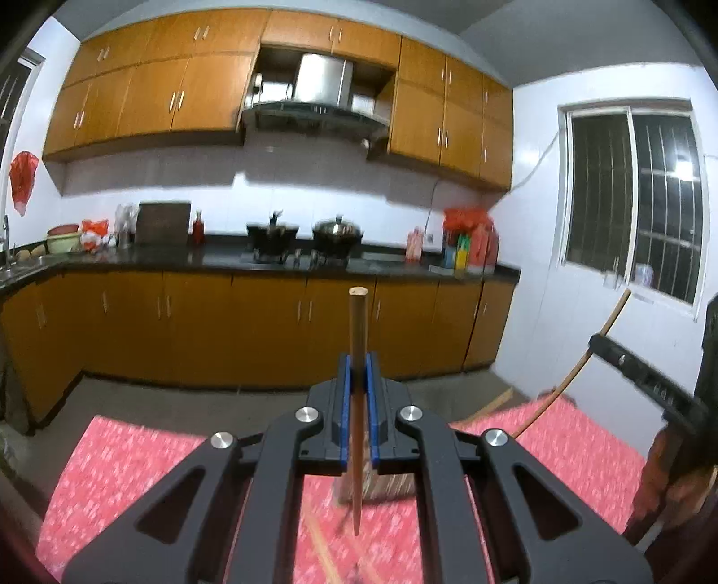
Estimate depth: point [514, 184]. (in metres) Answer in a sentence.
Point [514, 184] sits 1.8 m from the camera.

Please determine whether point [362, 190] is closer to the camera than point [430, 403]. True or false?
False.

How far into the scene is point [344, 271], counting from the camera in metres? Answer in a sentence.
The distance from the camera to point [344, 271] comes out to 1.4 m.

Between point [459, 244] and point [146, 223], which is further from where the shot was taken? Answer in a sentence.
As for point [146, 223] and point [459, 244], the farther away is point [459, 244].

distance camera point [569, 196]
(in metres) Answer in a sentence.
The distance from the camera to point [569, 196] is 1.4 m.

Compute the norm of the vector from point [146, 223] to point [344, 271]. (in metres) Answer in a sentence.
The 3D distance between point [146, 223] and point [344, 271] comes to 1.4 m.

